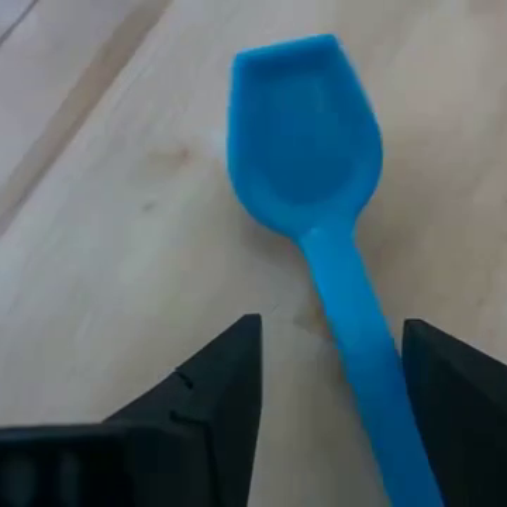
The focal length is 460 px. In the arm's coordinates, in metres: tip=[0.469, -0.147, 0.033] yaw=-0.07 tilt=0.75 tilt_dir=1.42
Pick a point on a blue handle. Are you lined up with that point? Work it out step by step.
Blue handle: at (366, 345)
Going straight down, the gripper lands at: (335, 342)
Error right in the image ~ 0.008 m
Error up in the image ~ -0.001 m
Image right, in the arm's axes = (cos(yaw), sin(yaw)) = (cos(-0.07), sin(-0.07)) = (0.998, -0.070)
Image up, in the arm's axes = (-sin(yaw), cos(yaw)) = (0.070, 0.998)
Move = error right * image right + error up * image up = 0.008 * (0.998, -0.070) + (-0.001) * (0.070, 0.998) = (0.008, -0.002) m
New position = tip + move = (0.469, -0.147) + (0.008, -0.002) = (0.477, -0.149) m
Distance to move = sqrt(0.008**2 + (-0.002)**2) = 0.008 m
Lined up (within 0.02 m)? 0.008 < 0.02, so yes
